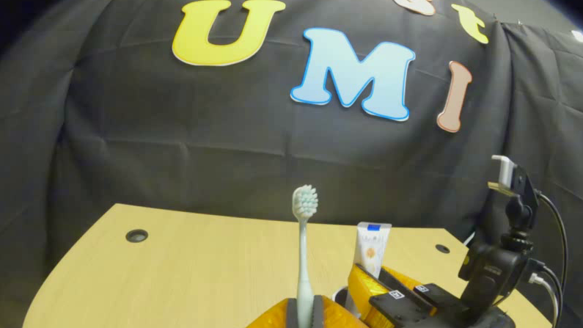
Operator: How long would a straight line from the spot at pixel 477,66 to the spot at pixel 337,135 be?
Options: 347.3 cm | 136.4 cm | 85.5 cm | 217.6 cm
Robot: 85.5 cm
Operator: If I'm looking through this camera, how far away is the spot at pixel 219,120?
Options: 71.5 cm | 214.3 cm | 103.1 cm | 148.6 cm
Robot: 71.5 cm
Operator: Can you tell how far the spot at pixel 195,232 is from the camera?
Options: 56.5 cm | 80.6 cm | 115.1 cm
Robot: 56.5 cm
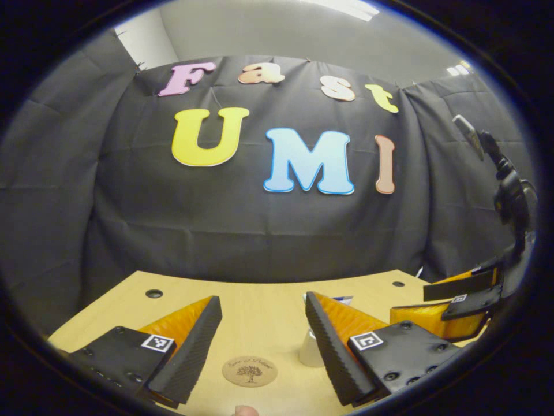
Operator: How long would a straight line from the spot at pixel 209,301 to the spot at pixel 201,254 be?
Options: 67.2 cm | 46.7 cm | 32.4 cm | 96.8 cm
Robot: 67.2 cm
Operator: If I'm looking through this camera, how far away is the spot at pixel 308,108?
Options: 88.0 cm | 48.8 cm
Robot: 88.0 cm
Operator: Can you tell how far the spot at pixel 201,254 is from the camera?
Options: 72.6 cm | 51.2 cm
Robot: 72.6 cm
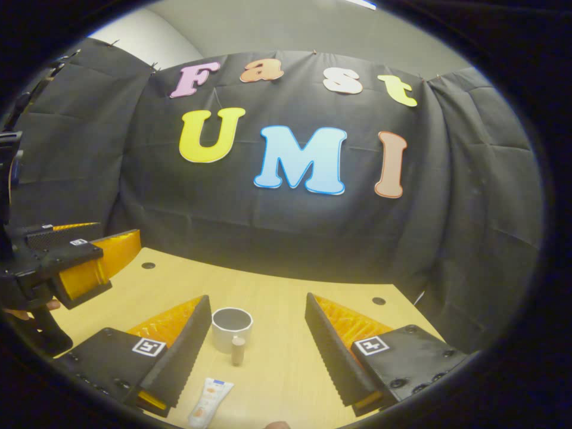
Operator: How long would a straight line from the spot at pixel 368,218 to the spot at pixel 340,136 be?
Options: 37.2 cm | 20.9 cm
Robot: 37.2 cm
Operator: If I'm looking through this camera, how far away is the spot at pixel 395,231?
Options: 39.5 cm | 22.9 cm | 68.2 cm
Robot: 68.2 cm
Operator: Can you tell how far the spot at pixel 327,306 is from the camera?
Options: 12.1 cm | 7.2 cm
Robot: 12.1 cm
